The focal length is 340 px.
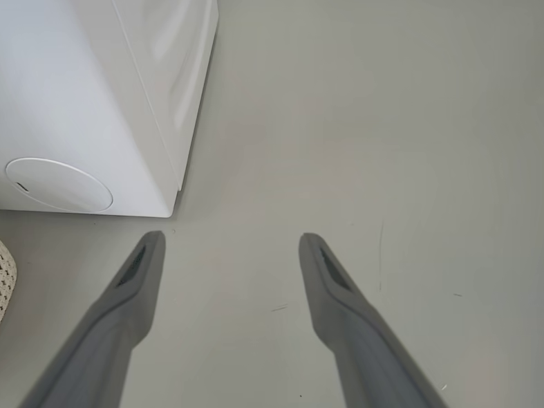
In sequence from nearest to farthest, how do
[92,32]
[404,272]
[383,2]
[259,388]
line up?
[92,32], [259,388], [404,272], [383,2]

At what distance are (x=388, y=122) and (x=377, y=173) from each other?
0.088 meters

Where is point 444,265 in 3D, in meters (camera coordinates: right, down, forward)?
(0.166, 0.059, 0.358)

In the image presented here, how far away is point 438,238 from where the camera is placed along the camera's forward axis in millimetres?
373

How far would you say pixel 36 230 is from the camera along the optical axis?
37.5 cm

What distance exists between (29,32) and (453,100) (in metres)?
0.496

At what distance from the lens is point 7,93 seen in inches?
8.44

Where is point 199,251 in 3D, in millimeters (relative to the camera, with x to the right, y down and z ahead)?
(-78, 52, 363)

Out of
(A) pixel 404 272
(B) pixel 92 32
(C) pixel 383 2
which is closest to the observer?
(B) pixel 92 32

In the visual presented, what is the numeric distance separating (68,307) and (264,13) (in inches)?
22.98

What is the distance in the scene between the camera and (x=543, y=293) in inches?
13.49

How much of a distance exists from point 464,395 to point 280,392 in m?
0.146

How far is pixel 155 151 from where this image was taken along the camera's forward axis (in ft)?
1.042

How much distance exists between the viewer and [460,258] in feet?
1.185

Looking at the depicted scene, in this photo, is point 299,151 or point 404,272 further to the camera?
point 299,151

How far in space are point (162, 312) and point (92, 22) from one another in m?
0.259

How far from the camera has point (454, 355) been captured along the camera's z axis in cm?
31.3

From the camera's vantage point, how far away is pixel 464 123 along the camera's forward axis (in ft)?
1.514

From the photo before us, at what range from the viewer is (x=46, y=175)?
303mm

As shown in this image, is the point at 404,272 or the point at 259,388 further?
the point at 404,272

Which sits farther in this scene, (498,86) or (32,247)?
(498,86)

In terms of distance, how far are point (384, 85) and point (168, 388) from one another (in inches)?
18.38

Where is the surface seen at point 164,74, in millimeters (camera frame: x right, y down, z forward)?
(-105, -129, 320)
